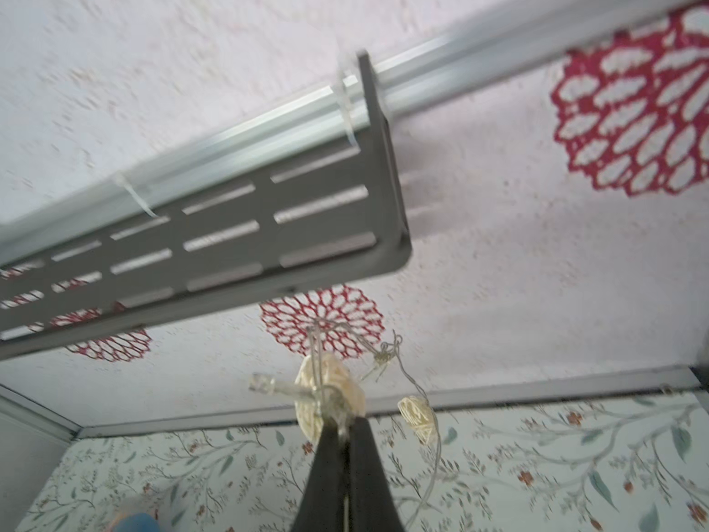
Pixel (x=149, y=413) is at a depth of 654 millimeters.
Pixel (x=97, y=330) sits 274 millimeters from the camera.
Comparing pixel (x=690, y=150) with pixel (x=368, y=322), the object at greater depth is pixel (x=368, y=322).
Measured from the camera, pixel (x=326, y=87) is 216 millimeters away.
The distance between the camera and pixel (x=384, y=18) comes out to 203 millimeters.
The z-distance from the camera to pixel (x=246, y=235) is 242 millimeters.
The actual distance between pixel (x=97, y=330) and pixel (x=690, y=150) is close to 518 millimeters.
The estimated distance from pixel (x=149, y=413) to pixel (x=326, y=87) is 738 millimeters.
